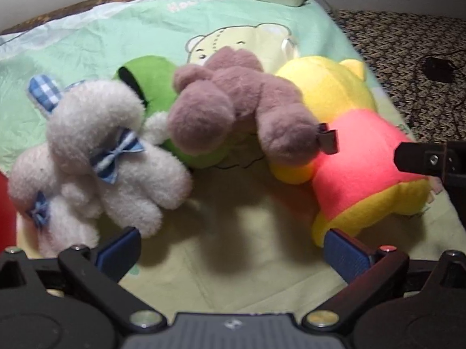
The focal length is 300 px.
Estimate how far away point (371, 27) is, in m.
0.665
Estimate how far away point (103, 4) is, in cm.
43.3
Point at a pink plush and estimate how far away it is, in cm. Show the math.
Position in the image: (216, 110)
Edges: (178, 97), (309, 111)
Apparent span = sqrt((309 - 178)**2 + (111 - 97)**2) = 132 px
True span ~ 8.1 cm
Distance = focal length * true span / apparent span = 300 * 8.1 / 132 = 18.4 cm
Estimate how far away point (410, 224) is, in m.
0.260
